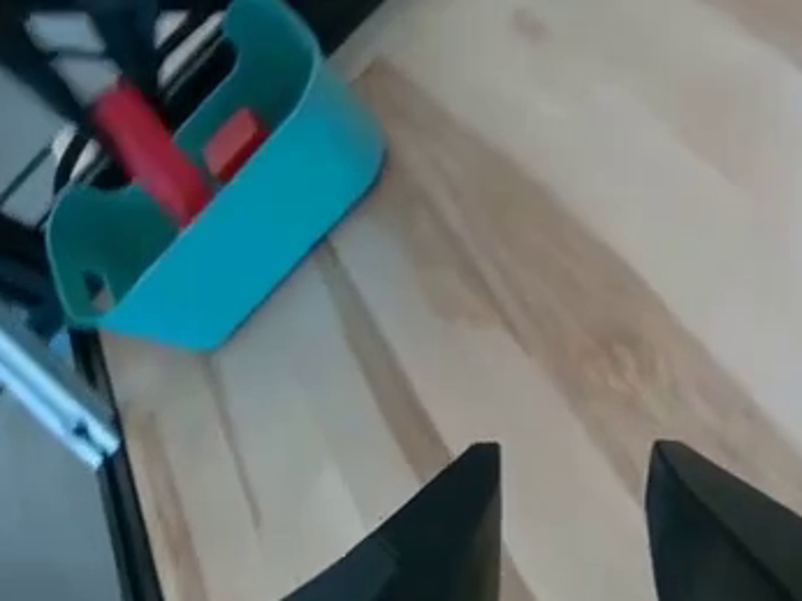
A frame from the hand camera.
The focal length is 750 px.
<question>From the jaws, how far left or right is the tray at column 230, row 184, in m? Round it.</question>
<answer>Approximately 0.12 m left.</answer>
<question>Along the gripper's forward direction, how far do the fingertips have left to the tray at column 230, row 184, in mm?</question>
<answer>Still 200 mm.</answer>
